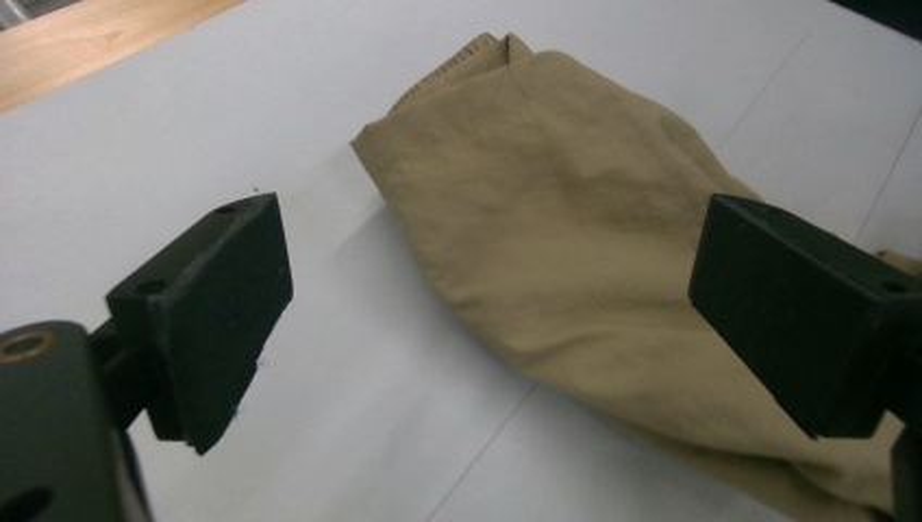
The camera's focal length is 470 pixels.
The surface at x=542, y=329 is 3.7 centimetres above the table.
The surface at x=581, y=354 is 3.9 centimetres above the table.
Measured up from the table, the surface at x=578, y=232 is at 3.5 centimetres.
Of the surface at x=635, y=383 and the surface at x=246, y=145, the surface at x=635, y=383 is higher.
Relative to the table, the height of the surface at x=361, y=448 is 0.0 centimetres.
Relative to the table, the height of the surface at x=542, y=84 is 6.8 centimetres.
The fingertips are 11.4 centimetres off the table.
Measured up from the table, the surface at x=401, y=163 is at 5.1 centimetres.
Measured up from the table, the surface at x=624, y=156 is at 4.8 centimetres.
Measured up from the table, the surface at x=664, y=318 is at 3.5 centimetres.
